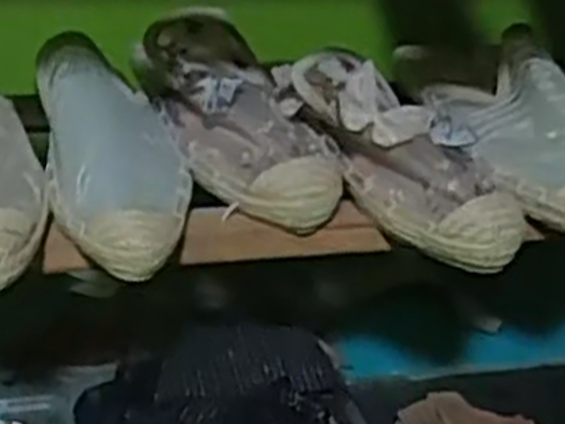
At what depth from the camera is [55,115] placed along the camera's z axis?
2.005ft

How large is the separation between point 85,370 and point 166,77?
0.26 m

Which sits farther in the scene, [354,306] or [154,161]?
[354,306]

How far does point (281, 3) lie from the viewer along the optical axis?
0.80 metres

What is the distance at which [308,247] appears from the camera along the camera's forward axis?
24.72 inches

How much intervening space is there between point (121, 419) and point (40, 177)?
19.6 centimetres

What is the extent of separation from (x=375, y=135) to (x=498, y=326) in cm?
39.0

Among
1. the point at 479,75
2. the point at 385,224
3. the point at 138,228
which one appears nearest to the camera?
the point at 138,228

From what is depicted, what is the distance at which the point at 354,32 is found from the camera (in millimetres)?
860

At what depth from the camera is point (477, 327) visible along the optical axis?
93.8cm

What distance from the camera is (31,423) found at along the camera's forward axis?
2.394 ft

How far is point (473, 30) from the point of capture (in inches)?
35.05

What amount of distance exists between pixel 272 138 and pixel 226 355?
0.20 m

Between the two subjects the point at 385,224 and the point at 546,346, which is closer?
the point at 385,224

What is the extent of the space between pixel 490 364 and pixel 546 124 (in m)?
0.31

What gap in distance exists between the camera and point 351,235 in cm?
62.9

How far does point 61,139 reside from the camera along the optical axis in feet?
1.97

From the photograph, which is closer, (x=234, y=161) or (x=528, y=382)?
(x=234, y=161)

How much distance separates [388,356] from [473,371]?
73mm

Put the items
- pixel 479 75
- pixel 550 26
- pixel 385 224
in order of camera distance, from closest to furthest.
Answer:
pixel 385 224
pixel 479 75
pixel 550 26

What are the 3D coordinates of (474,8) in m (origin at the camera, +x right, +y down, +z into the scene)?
(0.159, -0.168, 0.855)

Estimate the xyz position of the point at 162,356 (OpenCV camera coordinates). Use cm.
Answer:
(-8.8, 10.7, 75.1)

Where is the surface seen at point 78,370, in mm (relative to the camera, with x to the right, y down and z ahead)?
(-160, 124, 793)
